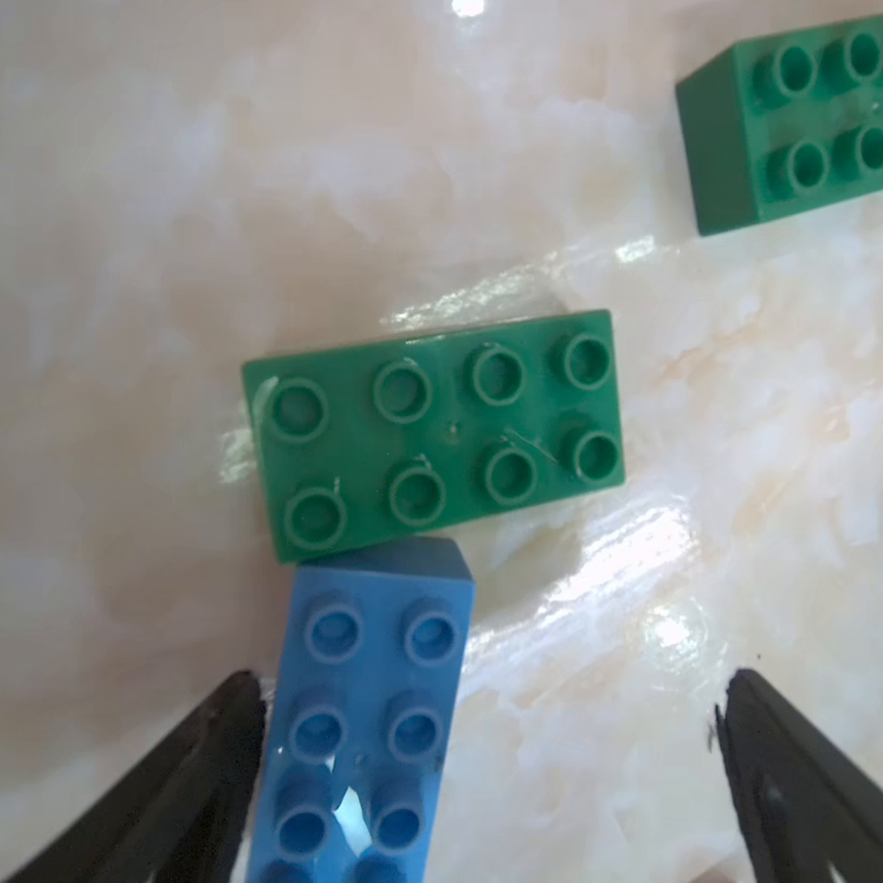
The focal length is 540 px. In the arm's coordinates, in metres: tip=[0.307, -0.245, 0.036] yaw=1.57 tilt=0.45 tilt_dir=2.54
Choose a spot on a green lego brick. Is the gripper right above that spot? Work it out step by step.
Green lego brick: pixel (828, 113)
Going straight down, the gripper lands at: (470, 624)
Error right in the picture ≈ 0.069 m
Error up in the picture ≈ 0.100 m
Picture right, in the arm's axes = (cos(yaw), sin(yaw)) = (cos(1.57), sin(1.57)) = (0.001, 1.000)
Picture up, in the arm's axes = (-sin(yaw), cos(yaw)) = (-1.000, 0.001)
Move = error right * picture right + error up * picture up = 0.069 * (0.001, 1.000) + 0.100 * (-1.000, 0.001) = (-0.100, 0.069) m
Goal = tip + move = (0.307, -0.245) + (-0.100, 0.069) = (0.207, -0.176) m
Length of the move = sqrt((-0.100)^2 + 0.069^2) = 0.121 m
Lined up (within 0.02 m)? 0.121 >= 0.02, so no
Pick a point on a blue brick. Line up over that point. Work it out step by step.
Blue brick: pixel (381, 602)
Going straight down, the gripper lands at: (470, 624)
Error right in the picture ≈ -0.020 m
Error up in the picture ≈ 0.021 m
Picture right, in the arm's axes = (cos(yaw), sin(yaw)) = (cos(1.57), sin(1.57)) = (0.001, 1.000)
Picture up, in the arm's axes = (-sin(yaw), cos(yaw)) = (-1.000, 0.001)
Move = error right * picture right + error up * picture up = -0.020 * (0.001, 1.000) + 0.021 * (-1.000, 0.001) = (-0.021, -0.020) m
Goal = tip + move = (0.307, -0.245) + (-0.021, -0.020) = (0.286, -0.265) m
Length of the move = sqrt((-0.021)^2 + (-0.020)^2) = 0.029 m
Lined up already (within 0.02 m)? 0.029 >= 0.02, so no
